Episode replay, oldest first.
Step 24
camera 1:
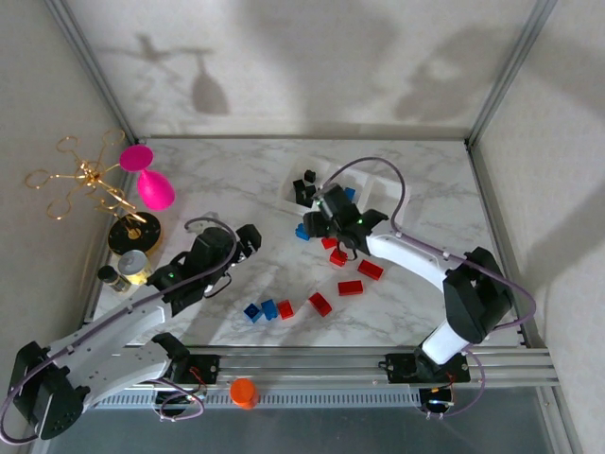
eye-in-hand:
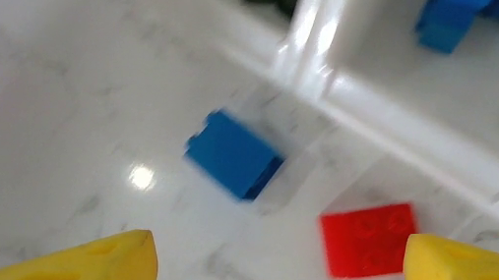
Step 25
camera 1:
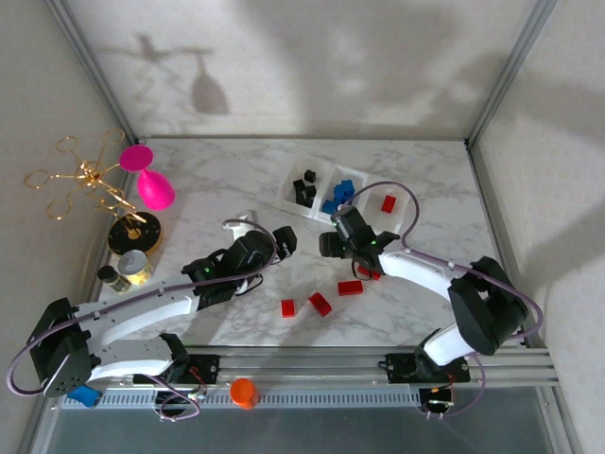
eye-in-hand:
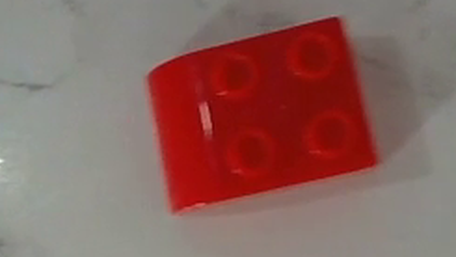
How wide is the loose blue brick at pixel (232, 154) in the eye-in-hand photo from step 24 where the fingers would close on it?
Maybe 0.030 m.
